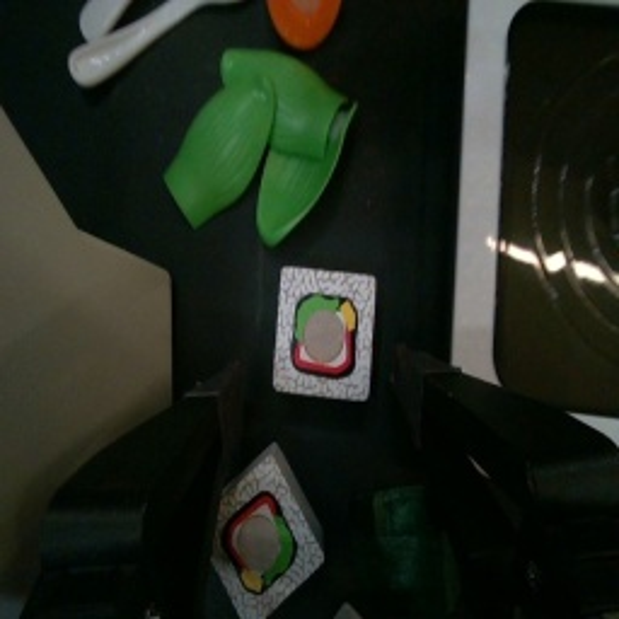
what is distance between the spot at (371,124) and the spot at (327,59)
(in millimetres) Answer in a sentence. The distance of the spot at (371,124) from the spot at (327,59) is about 30 millimeters.
Which of these two is further from the camera: the spot at (131,579), the spot at (371,124)? Answer in a sentence. Measured from the camera, the farther of the spot at (131,579) and the spot at (371,124) is the spot at (371,124).
Which is farther out, the spot at (600,516) or the spot at (245,20)? Answer in a sentence. Of the spot at (600,516) and the spot at (245,20), the more distant from the viewpoint is the spot at (245,20).
Which is nearest the camera out of the spot at (134,537) and the spot at (252,197)? Answer in a sentence. When the spot at (134,537) and the spot at (252,197) are compared by distance to the camera, the closer is the spot at (134,537).
what's the real distance the spot at (600,516) to the spot at (131,579)
(in millimetres) Answer in a sentence. The straight-line distance between the spot at (600,516) and the spot at (131,579) is 89 millimeters.
Does the gap between the lens and the spot at (327,59) exceed 100 millimeters? Yep
